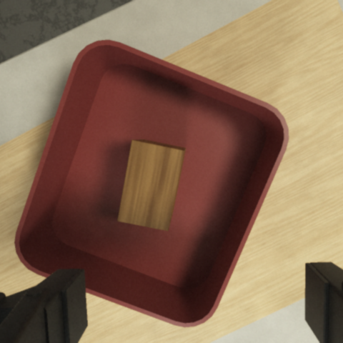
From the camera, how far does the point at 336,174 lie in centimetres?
26.3

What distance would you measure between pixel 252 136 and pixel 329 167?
0.257 feet

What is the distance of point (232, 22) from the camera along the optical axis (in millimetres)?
255

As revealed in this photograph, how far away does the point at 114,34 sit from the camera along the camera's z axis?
0.870 ft

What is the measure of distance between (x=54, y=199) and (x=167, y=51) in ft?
0.55

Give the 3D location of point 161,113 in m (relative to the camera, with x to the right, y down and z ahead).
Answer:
(-0.009, -0.053, 0.266)

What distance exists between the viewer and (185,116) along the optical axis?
26.5 cm

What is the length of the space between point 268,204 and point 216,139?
0.08 m

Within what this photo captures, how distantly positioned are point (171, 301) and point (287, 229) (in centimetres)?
12.6

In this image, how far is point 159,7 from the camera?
260 mm

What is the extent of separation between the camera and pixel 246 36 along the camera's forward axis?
0.26 meters

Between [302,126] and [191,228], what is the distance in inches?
5.51

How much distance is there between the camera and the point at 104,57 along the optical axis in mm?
237

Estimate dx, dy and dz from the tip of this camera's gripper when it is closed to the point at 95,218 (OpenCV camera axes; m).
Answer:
(-0.081, -0.004, 0.165)

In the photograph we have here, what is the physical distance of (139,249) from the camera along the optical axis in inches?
11.12

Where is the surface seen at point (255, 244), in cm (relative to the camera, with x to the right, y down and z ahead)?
(8.1, 7.1, 27.7)

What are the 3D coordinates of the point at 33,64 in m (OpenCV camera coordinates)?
(-0.124, -0.097, 0.274)

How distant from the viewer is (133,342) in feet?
0.98

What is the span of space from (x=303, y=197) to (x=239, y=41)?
0.15m
